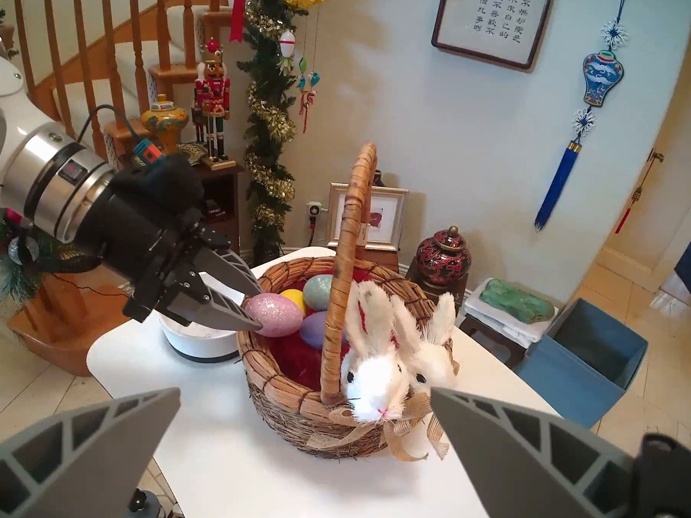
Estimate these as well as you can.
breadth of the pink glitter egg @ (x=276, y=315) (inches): 1.6
